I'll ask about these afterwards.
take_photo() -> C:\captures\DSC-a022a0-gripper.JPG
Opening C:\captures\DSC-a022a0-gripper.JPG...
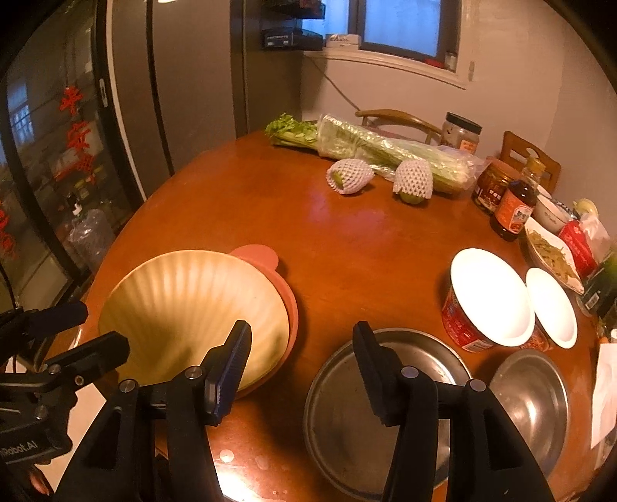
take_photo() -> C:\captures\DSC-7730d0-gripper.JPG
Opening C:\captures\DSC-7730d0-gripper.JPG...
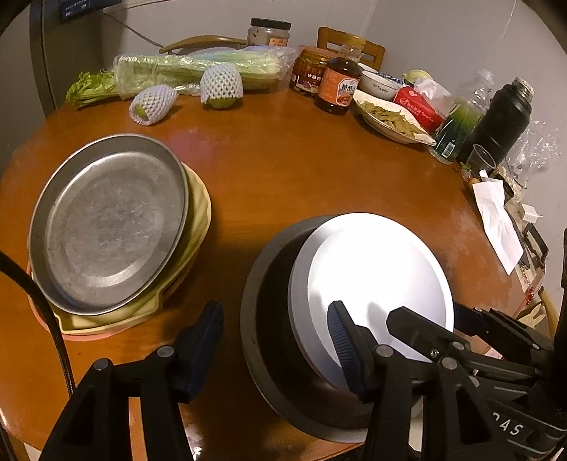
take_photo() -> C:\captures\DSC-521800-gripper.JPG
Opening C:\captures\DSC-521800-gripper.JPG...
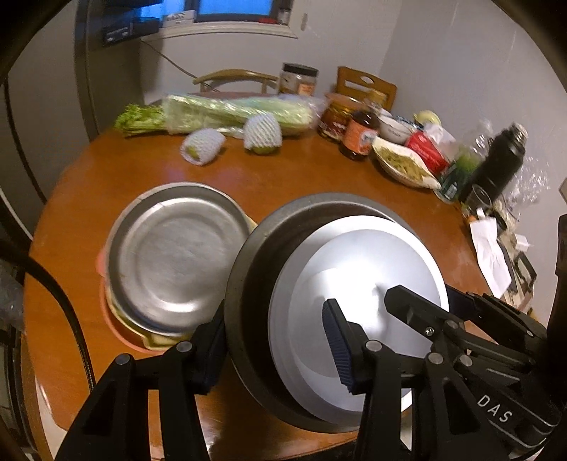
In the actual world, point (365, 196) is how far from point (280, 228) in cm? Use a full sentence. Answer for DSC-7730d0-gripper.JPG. distance from point (365, 196) to point (280, 228) is roughly 11.5 cm
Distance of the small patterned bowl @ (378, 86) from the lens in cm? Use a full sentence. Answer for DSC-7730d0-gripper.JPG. The small patterned bowl @ (378, 86) has a depth from the camera of 43.7 cm.
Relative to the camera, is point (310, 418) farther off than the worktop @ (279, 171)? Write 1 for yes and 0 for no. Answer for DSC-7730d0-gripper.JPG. 0
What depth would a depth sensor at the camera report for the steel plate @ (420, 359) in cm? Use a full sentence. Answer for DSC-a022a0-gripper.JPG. As far as I can tell, the steel plate @ (420, 359) is 17.1 cm from the camera.
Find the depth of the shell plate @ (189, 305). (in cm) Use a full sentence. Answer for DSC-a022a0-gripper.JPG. Seen from the camera, the shell plate @ (189, 305) lies at a depth of 18.9 cm.
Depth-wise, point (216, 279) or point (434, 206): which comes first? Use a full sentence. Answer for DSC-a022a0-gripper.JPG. Looking at point (216, 279) and point (434, 206), what sits nearer the lens is point (216, 279).
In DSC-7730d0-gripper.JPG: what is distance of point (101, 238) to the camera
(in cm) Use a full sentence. The z-distance from the camera to point (101, 238) is 12.8 cm.
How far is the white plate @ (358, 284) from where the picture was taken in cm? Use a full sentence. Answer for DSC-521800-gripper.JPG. The picture puts the white plate @ (358, 284) at a depth of 14.0 cm.
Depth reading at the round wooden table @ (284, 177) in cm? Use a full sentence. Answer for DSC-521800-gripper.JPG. In camera coordinates, the round wooden table @ (284, 177) has a depth of 31.8 cm.
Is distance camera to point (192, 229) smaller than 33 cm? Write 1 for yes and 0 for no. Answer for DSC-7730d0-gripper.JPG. 1
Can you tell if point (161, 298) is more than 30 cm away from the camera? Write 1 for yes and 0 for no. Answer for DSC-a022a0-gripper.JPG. 0
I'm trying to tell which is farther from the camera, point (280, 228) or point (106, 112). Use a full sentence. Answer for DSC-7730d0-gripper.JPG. Between point (280, 228) and point (106, 112), the object deeper in the scene is point (106, 112).
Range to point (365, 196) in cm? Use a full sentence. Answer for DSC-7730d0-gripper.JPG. As far as I can tell, point (365, 196) is 25.0 cm from the camera.
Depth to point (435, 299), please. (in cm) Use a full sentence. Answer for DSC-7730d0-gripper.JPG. As far as I can tell, point (435, 299) is 12.4 cm from the camera.
